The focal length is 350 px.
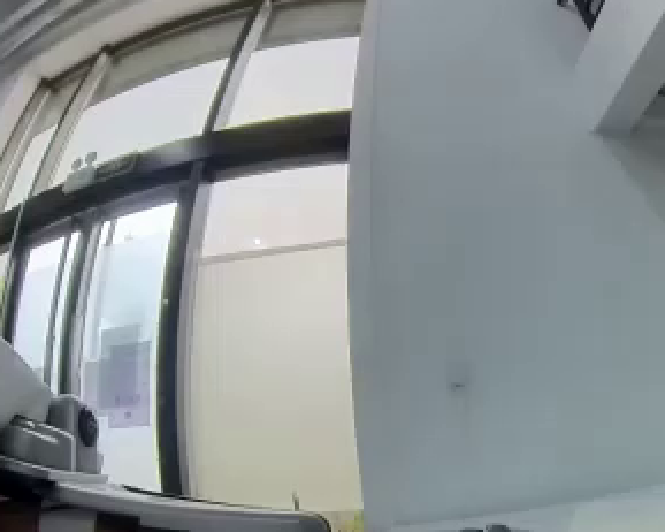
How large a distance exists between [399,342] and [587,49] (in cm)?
172.8

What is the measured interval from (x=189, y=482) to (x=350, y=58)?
2.473 meters

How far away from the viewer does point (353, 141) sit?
1.595m

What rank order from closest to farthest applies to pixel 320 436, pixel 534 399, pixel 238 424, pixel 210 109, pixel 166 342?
1. pixel 534 399
2. pixel 320 436
3. pixel 238 424
4. pixel 166 342
5. pixel 210 109

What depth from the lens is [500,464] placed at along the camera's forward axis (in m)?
0.923

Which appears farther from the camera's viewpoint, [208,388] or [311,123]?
[311,123]

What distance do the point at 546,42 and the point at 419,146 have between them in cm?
116.6

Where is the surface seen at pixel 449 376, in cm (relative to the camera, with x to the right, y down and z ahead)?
(38.0, 37.0, 109.4)

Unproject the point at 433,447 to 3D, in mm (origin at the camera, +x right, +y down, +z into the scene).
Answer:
(299, 595, 1013)

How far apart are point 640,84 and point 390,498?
6.408 feet

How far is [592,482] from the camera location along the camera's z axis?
2.597 ft

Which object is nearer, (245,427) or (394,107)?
(245,427)

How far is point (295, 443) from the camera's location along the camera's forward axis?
1406 millimetres

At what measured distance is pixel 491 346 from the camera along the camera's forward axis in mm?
1097

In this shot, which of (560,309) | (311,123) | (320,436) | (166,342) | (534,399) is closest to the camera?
(534,399)

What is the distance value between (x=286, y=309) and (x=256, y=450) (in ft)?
2.069

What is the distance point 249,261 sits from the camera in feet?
6.119

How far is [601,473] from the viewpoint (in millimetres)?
793

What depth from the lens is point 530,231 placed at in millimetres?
1236

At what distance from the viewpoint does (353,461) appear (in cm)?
129.5

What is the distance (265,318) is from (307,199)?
2.139 feet

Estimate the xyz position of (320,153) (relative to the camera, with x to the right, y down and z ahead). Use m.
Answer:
(-0.080, -0.606, 2.002)

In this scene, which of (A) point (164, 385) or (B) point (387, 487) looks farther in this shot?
(A) point (164, 385)
